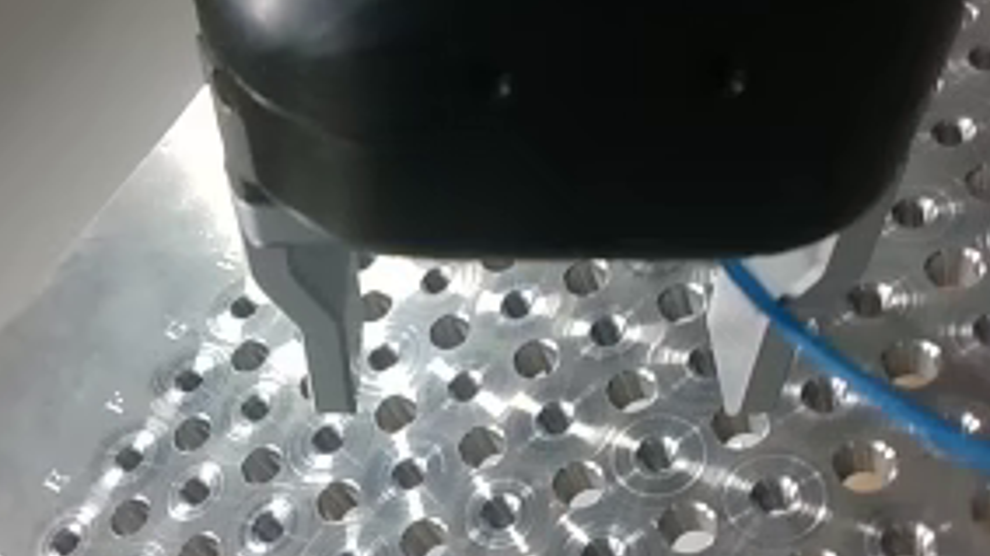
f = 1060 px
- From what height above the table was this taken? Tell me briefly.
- The camera is 0.156m above the table.
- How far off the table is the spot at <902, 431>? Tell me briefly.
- Relative to the table, the height of the spot at <902, 431> is 0.000m.
